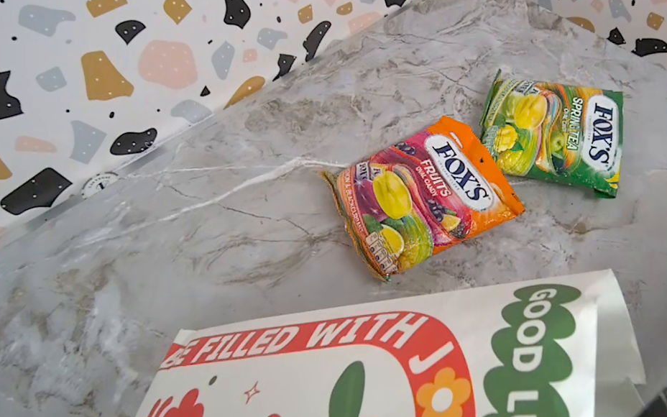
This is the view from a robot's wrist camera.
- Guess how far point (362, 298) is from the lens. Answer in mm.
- 428 mm
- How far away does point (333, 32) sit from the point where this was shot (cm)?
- 67.1 cm
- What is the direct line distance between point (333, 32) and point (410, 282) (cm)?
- 37.9 cm
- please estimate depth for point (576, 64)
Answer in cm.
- 56.7 cm
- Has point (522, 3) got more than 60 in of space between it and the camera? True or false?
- false
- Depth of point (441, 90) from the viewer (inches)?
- 22.5 in
